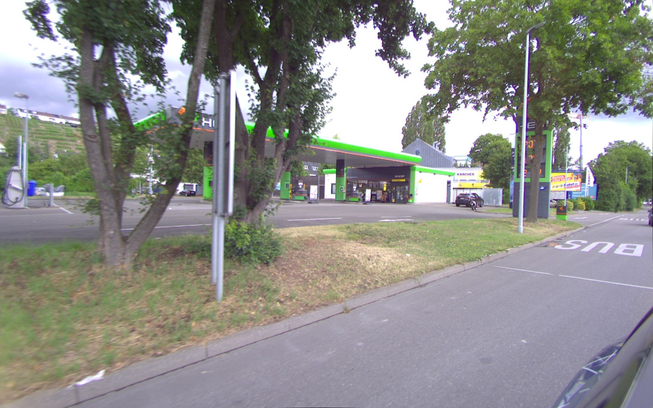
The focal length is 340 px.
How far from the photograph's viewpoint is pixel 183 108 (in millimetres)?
4359

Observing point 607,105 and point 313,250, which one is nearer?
point 313,250

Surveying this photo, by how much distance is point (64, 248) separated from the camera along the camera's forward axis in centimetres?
538

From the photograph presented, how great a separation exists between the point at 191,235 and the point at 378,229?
519 centimetres

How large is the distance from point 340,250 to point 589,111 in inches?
644

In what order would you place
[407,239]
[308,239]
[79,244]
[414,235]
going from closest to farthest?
[79,244] → [308,239] → [407,239] → [414,235]

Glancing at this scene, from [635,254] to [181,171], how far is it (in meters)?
12.2

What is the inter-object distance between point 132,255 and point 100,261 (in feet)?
1.76

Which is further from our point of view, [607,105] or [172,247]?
[607,105]

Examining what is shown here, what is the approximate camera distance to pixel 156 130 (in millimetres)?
4567

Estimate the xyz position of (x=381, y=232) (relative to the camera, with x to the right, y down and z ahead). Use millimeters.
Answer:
(1687, 896, 9638)

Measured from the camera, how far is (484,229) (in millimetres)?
13060

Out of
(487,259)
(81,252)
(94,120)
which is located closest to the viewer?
(94,120)

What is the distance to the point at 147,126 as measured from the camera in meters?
4.71

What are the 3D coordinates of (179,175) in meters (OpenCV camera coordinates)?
(-1.97, -0.33, 4.65)

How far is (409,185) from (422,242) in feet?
102

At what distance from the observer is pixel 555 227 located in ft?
53.2

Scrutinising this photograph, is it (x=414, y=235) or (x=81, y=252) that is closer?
(x=81, y=252)

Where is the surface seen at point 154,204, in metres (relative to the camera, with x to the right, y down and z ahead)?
(-2.38, 0.05, 4.79)

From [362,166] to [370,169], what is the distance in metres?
1.41

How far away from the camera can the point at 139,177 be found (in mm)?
4236

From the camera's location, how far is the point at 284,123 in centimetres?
574

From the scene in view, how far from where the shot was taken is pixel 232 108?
12.4ft
